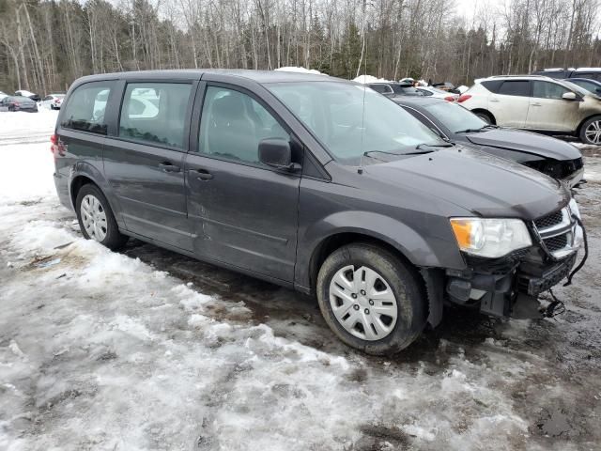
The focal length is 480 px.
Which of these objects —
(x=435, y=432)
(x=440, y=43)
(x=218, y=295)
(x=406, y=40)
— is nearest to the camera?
(x=435, y=432)

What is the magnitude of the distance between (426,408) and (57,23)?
252 ft

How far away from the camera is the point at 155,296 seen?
4004 millimetres

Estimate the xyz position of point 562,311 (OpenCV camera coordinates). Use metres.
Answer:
(1.72, 0.56, 3.18)

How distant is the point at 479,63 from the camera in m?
67.4

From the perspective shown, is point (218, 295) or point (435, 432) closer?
point (435, 432)

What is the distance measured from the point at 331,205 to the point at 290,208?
1.06 ft

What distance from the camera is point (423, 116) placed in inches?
275

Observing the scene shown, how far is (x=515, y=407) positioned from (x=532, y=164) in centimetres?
470

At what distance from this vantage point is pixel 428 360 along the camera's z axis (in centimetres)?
310

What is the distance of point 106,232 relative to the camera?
4965 mm

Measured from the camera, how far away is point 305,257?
3.33 meters

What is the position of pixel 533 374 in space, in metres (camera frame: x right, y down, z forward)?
(1.42, 0.91, 2.95)

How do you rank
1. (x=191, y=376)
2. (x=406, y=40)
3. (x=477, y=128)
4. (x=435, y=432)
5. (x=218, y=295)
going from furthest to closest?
(x=406, y=40) → (x=477, y=128) → (x=218, y=295) → (x=191, y=376) → (x=435, y=432)

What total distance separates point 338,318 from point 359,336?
0.18 metres

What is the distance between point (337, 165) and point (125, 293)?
7.11 ft

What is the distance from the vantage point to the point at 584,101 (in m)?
11.9

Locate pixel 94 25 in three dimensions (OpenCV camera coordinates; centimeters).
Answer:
(-2335, -2260, 5472)

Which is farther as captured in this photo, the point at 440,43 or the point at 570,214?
the point at 440,43

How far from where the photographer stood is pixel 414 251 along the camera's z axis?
9.19 feet

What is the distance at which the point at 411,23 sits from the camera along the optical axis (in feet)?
151

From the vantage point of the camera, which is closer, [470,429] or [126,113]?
[470,429]

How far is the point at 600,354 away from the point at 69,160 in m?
5.07
